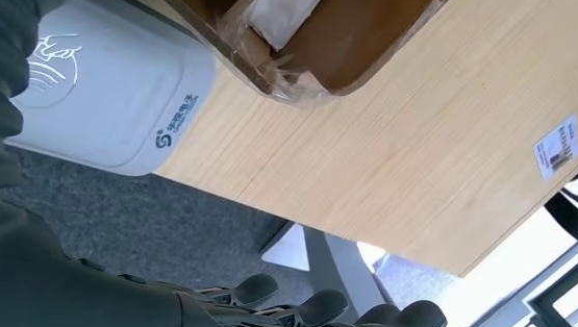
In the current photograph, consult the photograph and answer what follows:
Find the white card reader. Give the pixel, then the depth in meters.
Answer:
[106,87], 0.220 meters

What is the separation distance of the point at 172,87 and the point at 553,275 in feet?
11.397

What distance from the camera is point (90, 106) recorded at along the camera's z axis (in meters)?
0.222

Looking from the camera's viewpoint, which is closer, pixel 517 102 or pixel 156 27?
pixel 156 27

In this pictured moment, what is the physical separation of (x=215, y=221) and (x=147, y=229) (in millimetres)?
201

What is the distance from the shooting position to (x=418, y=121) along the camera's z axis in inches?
14.32

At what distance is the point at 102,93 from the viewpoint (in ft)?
0.724

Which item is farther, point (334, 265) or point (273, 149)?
point (334, 265)

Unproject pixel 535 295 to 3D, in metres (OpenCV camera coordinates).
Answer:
(1.810, 0.962, 3.080)

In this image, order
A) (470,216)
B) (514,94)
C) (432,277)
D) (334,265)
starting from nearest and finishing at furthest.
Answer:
(514,94) < (470,216) < (334,265) < (432,277)

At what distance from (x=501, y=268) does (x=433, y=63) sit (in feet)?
8.980

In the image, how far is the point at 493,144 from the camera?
1.396ft

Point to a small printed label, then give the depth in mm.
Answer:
(560,146), 478 mm

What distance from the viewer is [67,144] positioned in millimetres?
230

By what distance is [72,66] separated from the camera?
8.21 inches

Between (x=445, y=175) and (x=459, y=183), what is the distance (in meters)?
0.032

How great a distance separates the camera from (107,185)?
1.186m

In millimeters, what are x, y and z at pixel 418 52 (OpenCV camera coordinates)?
(92, -79, 321)

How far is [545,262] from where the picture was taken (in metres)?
2.957

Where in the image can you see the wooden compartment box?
[372,34]
